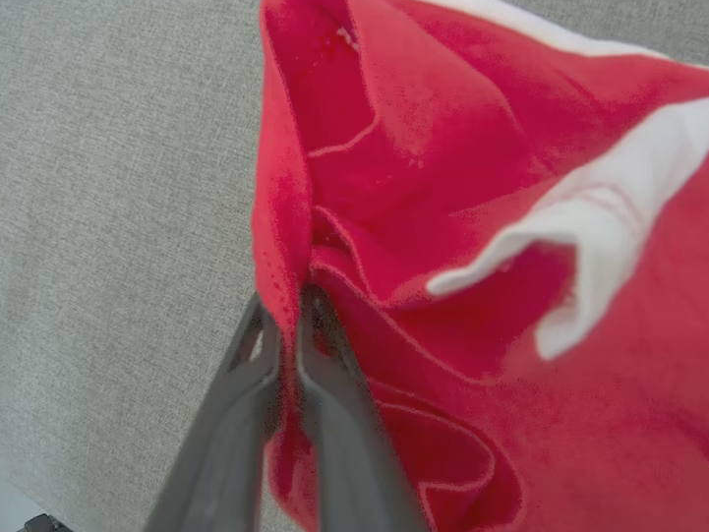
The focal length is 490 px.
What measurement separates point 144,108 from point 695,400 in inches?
8.65

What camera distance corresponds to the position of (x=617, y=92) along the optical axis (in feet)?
0.524

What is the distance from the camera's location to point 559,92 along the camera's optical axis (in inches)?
6.28

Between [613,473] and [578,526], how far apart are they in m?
0.018

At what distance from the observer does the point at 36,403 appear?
19.9cm

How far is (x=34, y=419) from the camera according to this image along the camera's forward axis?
0.199 meters

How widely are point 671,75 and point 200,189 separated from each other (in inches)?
6.50

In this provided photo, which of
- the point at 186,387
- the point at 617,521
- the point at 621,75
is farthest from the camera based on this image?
the point at 186,387

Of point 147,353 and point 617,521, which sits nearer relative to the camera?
point 617,521

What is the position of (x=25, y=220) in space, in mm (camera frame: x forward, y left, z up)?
(206, 152, 21)

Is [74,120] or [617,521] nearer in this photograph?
[617,521]

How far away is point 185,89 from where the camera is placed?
19.2 cm

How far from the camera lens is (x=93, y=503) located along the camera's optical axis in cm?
18.8

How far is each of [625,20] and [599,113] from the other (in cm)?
3.4

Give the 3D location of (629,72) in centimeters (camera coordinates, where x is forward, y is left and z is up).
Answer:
(16.0, -8.8, 6.2)

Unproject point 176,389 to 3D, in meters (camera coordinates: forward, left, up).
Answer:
(0.181, 0.069, -0.048)

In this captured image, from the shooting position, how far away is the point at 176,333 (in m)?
0.182

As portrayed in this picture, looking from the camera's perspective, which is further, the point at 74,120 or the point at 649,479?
the point at 74,120

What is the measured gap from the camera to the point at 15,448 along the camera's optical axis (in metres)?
0.201

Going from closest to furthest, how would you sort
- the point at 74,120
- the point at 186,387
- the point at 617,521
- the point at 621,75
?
the point at 617,521 → the point at 621,75 → the point at 186,387 → the point at 74,120

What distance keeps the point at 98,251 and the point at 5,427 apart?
0.310ft

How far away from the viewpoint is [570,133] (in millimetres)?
161

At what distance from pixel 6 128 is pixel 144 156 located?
0.289 ft
